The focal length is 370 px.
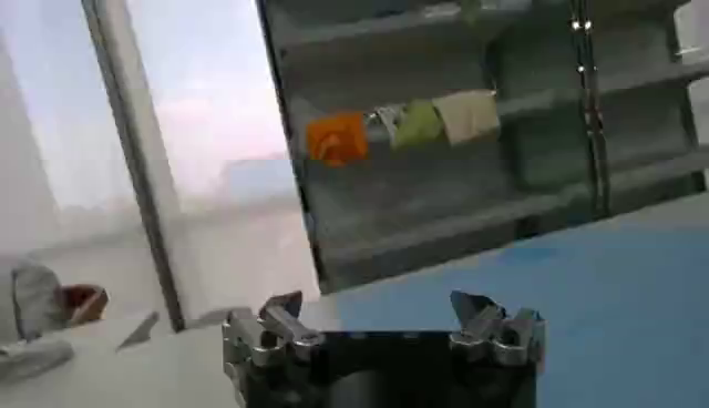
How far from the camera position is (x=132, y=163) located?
1.621 meters

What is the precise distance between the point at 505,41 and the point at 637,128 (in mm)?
855

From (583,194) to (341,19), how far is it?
1.149 metres

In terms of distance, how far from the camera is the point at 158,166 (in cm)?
164.8

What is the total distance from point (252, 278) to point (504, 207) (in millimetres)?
1162

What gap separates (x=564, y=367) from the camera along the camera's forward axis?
321 millimetres

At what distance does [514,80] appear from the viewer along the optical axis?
4.887 feet

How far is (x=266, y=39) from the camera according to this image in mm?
1002

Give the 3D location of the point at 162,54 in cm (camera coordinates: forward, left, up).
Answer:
(160.6, 85.6, 68.0)

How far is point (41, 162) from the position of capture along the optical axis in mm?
1577

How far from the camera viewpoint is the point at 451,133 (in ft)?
3.975

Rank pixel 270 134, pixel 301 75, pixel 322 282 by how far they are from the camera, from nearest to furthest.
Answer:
pixel 322 282 < pixel 301 75 < pixel 270 134

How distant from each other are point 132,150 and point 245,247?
0.658 meters

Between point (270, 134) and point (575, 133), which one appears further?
point (270, 134)

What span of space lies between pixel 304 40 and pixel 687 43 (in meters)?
1.887

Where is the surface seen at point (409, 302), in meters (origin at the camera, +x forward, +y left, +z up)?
(0.531, -0.078, -0.136)

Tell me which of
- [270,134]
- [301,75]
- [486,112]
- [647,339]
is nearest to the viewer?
[647,339]

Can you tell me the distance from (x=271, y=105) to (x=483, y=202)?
1.015m

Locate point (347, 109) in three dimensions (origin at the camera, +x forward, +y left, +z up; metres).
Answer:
(1.548, 0.035, 0.420)

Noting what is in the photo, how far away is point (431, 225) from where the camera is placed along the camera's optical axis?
127.6 cm

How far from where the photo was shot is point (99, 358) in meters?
0.575

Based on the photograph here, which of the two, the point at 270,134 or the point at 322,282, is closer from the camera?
the point at 322,282

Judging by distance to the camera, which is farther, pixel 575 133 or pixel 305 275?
pixel 305 275
